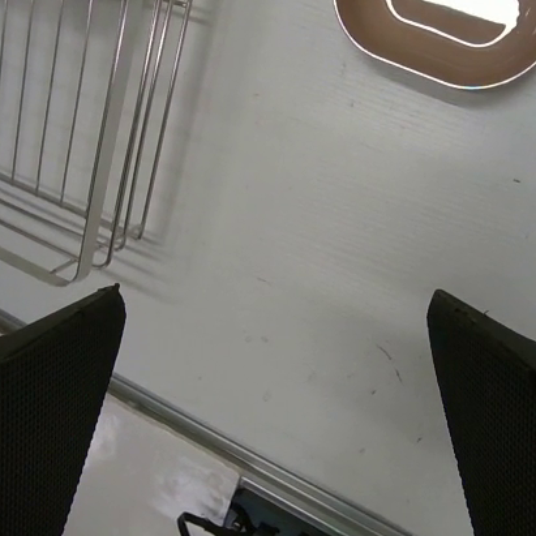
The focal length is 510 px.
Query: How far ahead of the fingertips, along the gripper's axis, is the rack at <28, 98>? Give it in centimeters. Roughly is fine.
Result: 32 cm
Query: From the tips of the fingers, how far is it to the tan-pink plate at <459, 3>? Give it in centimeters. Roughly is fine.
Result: 28 cm
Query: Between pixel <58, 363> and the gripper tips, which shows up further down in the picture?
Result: pixel <58, 363>
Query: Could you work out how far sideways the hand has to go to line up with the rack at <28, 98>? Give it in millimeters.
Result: left by 250 mm
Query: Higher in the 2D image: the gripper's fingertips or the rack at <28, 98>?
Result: the rack at <28, 98>
